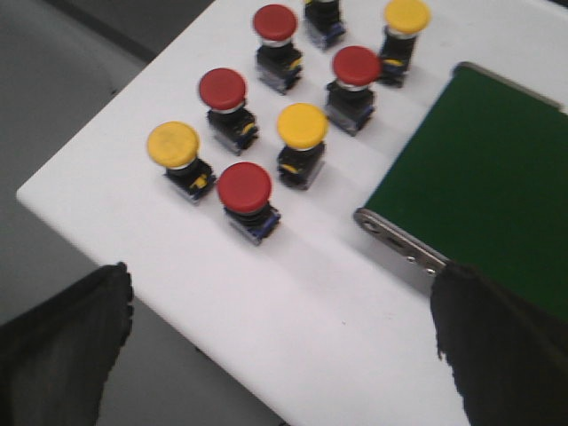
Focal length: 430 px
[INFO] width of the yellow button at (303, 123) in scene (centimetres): 3.7
